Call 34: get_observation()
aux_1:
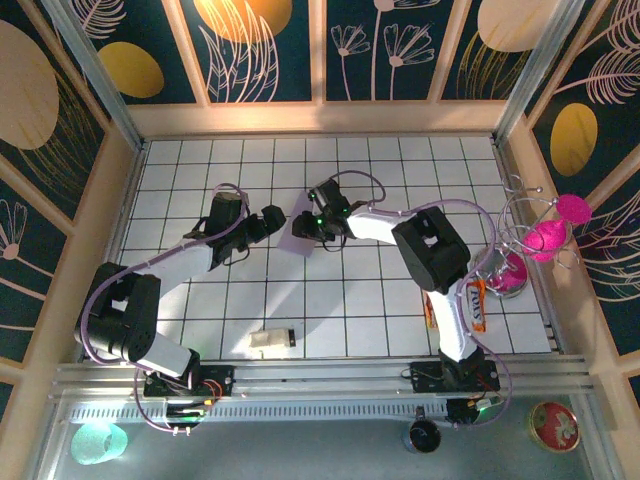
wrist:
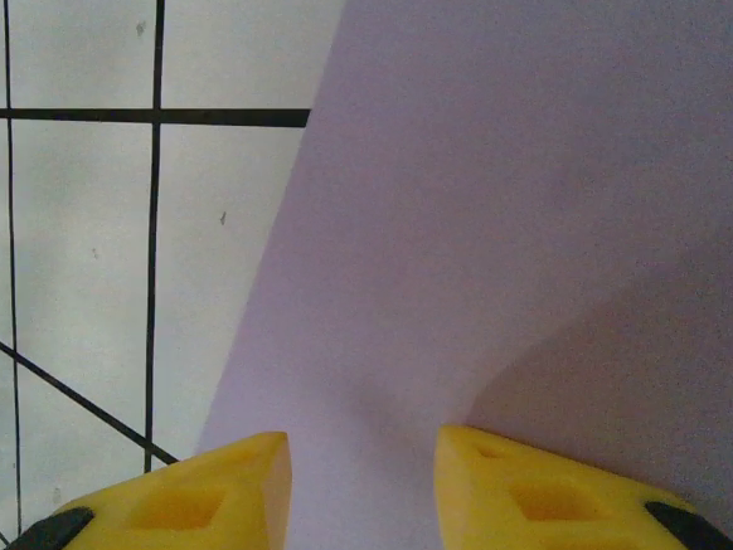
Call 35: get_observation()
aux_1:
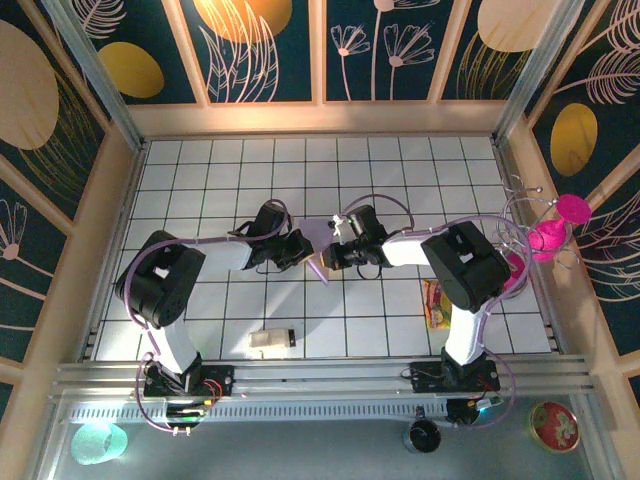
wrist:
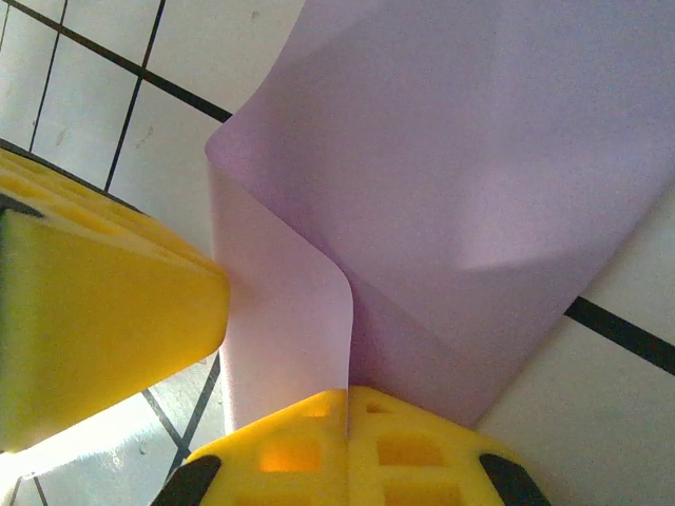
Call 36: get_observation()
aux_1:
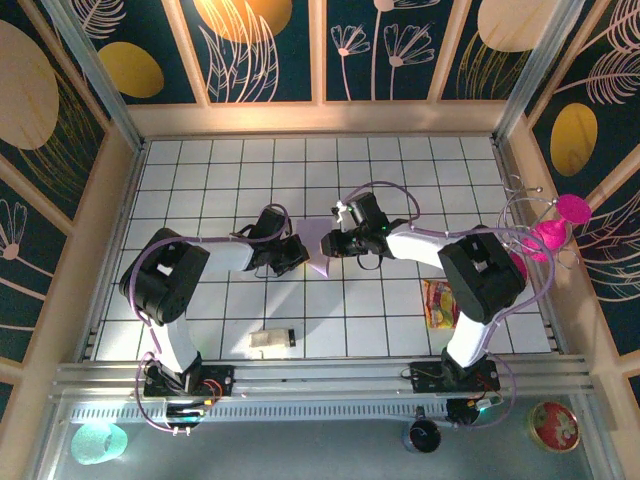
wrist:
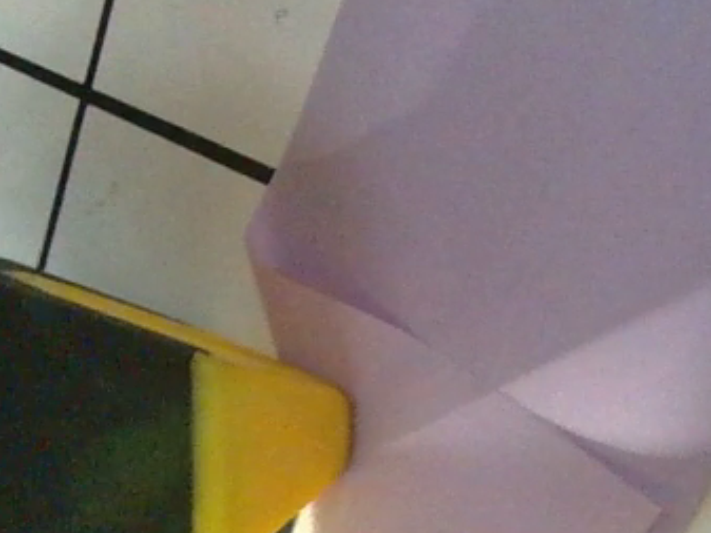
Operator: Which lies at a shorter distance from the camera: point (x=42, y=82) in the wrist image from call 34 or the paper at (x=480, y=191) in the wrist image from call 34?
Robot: the paper at (x=480, y=191) in the wrist image from call 34
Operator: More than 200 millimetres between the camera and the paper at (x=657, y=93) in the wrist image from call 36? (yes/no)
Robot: no
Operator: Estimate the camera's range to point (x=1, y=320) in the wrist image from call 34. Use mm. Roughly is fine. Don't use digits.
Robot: two hundred thirteen millimetres
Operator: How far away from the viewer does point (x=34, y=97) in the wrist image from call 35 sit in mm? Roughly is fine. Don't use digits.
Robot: two hundred thirty-seven millimetres
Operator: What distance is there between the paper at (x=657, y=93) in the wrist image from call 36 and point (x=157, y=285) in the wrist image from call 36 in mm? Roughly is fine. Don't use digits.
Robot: one hundred seventeen millimetres
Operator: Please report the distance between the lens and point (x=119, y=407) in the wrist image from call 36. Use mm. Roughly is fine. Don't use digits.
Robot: one hundred nineteen millimetres
